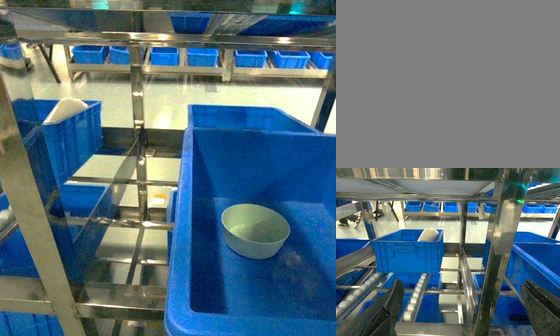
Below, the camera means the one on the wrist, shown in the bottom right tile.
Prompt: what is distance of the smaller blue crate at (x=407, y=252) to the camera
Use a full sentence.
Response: Relative to the camera, the smaller blue crate at (x=407, y=252) sits at a depth of 25.7 in.

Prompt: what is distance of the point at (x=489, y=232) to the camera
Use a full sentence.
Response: Relative to the camera, the point at (x=489, y=232) sits at a depth of 9.8 in.

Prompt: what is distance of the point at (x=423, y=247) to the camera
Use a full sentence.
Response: Relative to the camera, the point at (x=423, y=247) sits at a depth of 25.4 in.

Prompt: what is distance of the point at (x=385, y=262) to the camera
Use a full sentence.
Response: Relative to the camera, the point at (x=385, y=262) sits at a depth of 26.6 in.

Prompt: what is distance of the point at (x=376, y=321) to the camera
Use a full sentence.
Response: Relative to the camera, the point at (x=376, y=321) sits at a depth of 2.9 in.

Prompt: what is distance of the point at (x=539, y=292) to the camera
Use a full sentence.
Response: Relative to the camera, the point at (x=539, y=292) sits at a depth of 3.3 in.

